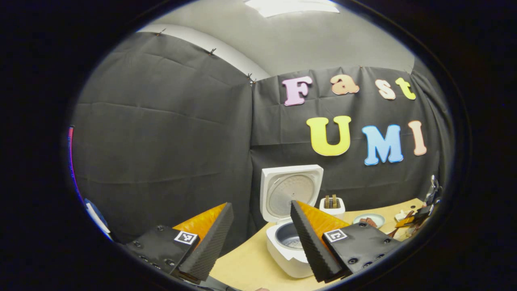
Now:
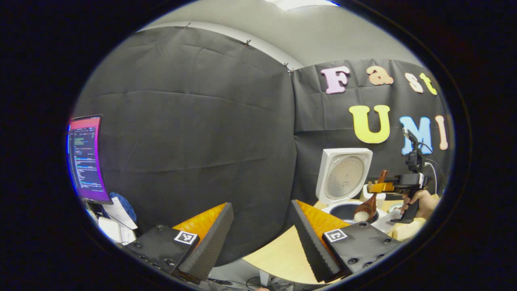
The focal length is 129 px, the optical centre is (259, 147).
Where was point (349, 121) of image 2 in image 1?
[306, 134]
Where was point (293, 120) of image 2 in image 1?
[250, 133]
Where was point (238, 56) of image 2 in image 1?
[198, 66]
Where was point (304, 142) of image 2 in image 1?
[260, 156]
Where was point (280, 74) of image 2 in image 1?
[241, 86]
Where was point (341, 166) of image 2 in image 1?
[284, 185]
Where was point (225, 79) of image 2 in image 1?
[179, 91]
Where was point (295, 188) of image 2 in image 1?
[253, 202]
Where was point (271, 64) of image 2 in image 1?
[232, 75]
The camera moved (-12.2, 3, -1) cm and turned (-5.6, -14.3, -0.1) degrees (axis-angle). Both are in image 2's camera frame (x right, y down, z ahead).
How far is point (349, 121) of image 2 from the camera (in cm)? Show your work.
Match in image 1: (306, 134)
Lens distortion: too large to triangulate
Depth ≈ 81.9 cm
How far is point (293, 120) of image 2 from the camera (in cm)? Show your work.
Match in image 1: (250, 133)
Lens distortion: too large to triangulate
Depth ≈ 120.2 cm
